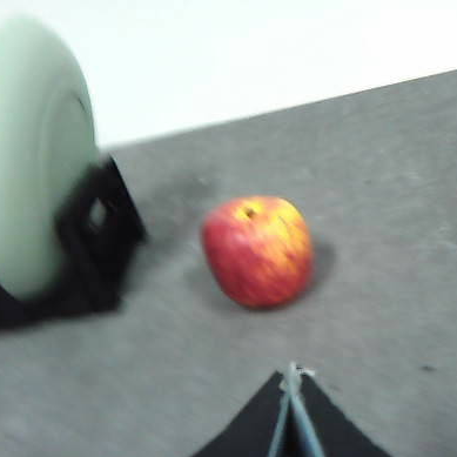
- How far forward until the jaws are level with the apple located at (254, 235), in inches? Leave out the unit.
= 8.5
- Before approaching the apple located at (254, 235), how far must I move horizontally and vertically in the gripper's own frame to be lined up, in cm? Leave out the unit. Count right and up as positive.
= [-2.7, -2.2]
